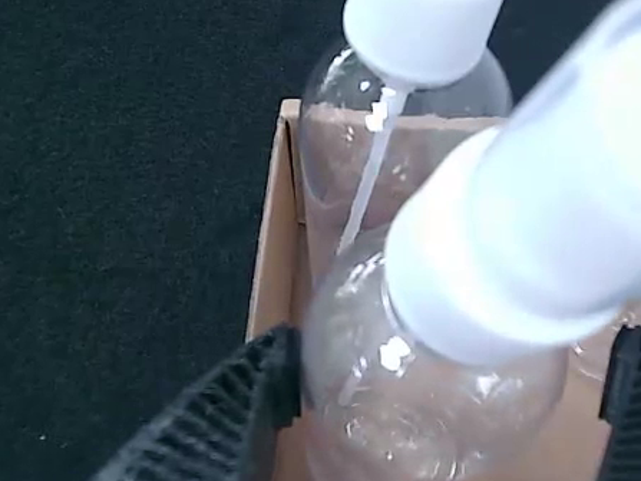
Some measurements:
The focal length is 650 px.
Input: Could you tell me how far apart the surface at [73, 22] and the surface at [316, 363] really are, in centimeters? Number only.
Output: 21.5
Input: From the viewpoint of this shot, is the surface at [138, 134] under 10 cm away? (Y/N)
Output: N
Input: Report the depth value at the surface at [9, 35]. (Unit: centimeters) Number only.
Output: 26.7
